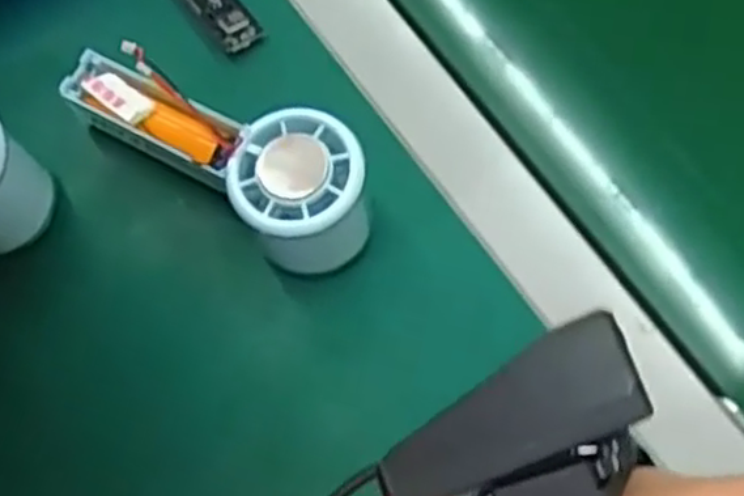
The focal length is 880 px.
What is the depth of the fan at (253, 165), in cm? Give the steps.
Edge pixels: (84, 50), (357, 257)
Actual span ≈ 15.4 cm
Apparent span = sqrt((357 - 84)^2 + (257 - 50)^2) = 343 px
Depth = focal length * actual span / apparent span = 880 * 15.4 / 343 = 39.5 cm
